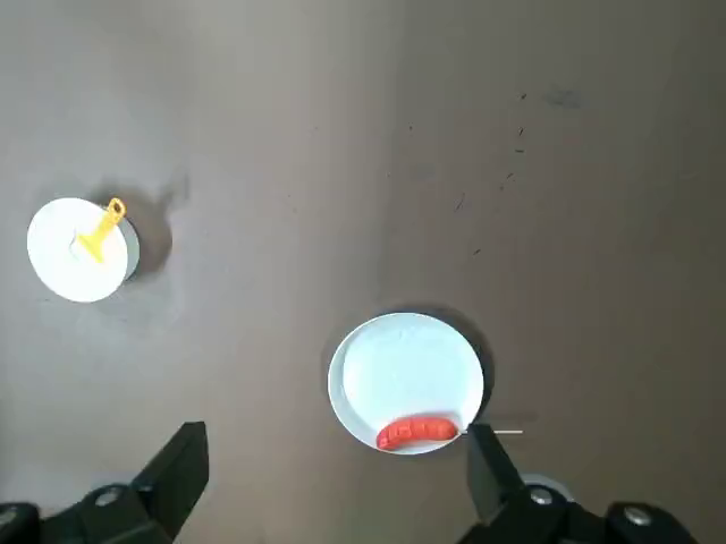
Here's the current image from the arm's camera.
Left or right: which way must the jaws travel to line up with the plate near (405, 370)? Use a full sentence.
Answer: To center on the plate near (405, 370), the arm must translate right.
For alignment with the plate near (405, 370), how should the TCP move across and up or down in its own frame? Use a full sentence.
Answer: The in-plane displacement from the gripper axis to the plate near (405, 370) amounts to 57 mm to the right and 105 mm down.
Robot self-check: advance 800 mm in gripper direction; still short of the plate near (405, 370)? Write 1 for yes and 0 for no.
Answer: 0
